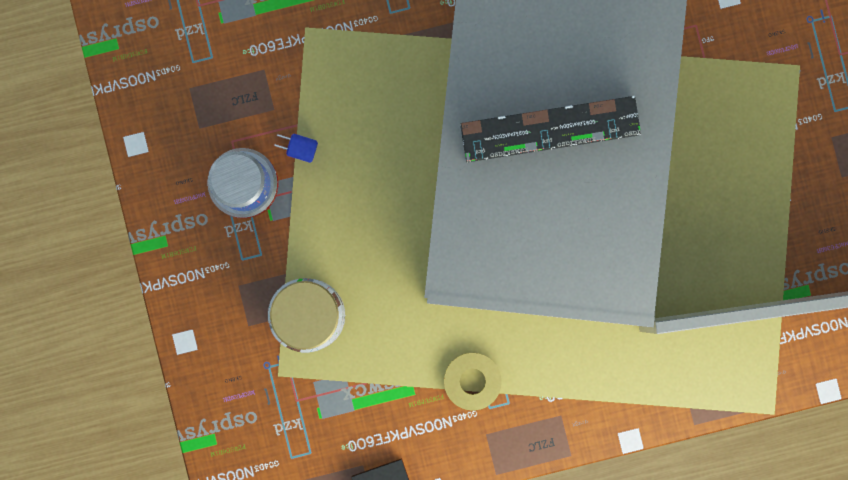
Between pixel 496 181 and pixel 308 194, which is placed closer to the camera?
pixel 496 181

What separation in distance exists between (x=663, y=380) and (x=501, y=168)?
0.40m

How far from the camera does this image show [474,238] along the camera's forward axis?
9.499 ft

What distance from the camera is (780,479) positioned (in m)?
4.07

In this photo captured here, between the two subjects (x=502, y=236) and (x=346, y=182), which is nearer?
(x=502, y=236)

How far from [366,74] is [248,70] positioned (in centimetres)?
14.5

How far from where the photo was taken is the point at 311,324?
117.80 inches

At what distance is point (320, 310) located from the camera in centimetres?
299.3

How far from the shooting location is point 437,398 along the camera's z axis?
313.2 centimetres

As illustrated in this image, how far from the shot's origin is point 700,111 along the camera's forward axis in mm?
3139

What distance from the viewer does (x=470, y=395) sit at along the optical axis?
3111 mm

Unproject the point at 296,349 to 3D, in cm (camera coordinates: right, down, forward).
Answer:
(-15.0, 12.9, 300.9)

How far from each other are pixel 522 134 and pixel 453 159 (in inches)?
3.51

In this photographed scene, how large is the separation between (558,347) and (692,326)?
0.28m

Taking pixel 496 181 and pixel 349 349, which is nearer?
pixel 496 181

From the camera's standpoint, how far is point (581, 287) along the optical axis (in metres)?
2.89

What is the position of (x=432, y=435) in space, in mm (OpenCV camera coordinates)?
(10, 240, 3131)
